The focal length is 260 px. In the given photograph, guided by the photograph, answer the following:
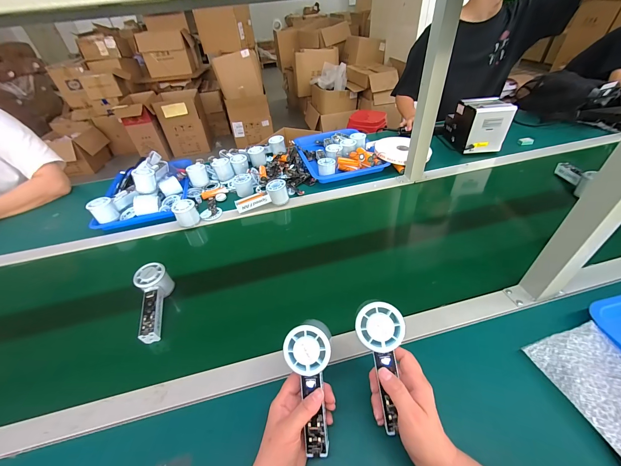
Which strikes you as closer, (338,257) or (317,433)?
(317,433)

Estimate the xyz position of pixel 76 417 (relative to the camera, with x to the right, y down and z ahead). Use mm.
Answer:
(-341, 269, 381)

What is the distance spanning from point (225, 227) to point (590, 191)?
74.8cm

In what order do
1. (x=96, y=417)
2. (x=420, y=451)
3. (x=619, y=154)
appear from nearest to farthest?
(x=420, y=451) < (x=619, y=154) < (x=96, y=417)

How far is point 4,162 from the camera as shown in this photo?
2.810 ft

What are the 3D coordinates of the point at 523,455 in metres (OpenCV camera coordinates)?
(0.287, 0.300, 0.353)

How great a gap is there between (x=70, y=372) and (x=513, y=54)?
1842 mm

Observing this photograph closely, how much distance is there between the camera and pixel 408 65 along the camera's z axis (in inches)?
44.66

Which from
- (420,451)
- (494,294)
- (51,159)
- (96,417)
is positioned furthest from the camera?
(51,159)

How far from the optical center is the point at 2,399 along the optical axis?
641mm

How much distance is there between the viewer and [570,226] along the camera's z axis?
381 mm

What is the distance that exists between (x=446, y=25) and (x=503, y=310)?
1.916ft

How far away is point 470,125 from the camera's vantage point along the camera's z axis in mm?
827

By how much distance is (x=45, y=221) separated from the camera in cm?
79.6

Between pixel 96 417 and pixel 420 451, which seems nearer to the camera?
pixel 420 451

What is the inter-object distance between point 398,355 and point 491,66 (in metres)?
1.240

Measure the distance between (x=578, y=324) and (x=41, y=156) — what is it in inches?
56.97

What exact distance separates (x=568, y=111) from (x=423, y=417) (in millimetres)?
1273

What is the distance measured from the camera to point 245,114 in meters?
2.608

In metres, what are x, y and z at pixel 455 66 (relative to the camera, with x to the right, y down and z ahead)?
(0.591, -0.682, 1.069)

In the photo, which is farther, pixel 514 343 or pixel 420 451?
pixel 514 343

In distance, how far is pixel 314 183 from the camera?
829 millimetres

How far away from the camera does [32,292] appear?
3.674 ft
